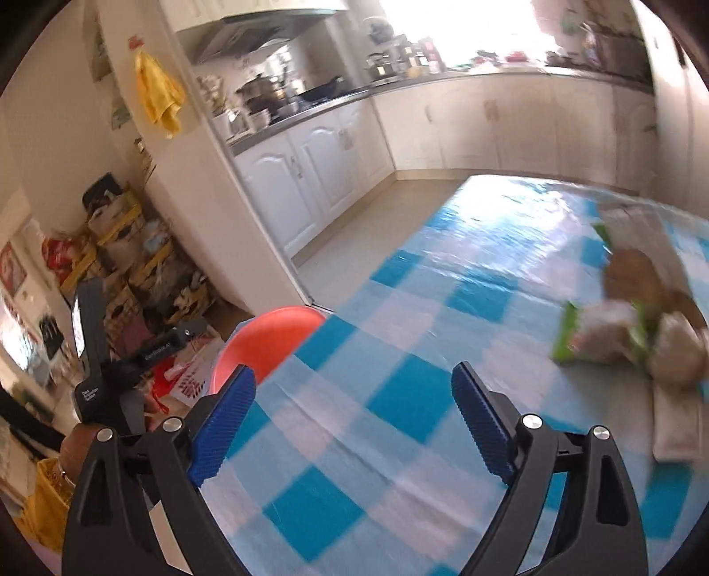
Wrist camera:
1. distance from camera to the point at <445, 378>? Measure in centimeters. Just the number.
18.9
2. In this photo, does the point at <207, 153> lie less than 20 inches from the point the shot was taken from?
nope
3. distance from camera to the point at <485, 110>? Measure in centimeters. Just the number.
124.2
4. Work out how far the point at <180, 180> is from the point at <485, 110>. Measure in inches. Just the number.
64.4
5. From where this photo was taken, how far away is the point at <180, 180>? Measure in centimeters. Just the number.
72.4
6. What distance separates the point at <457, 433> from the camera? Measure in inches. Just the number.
6.1
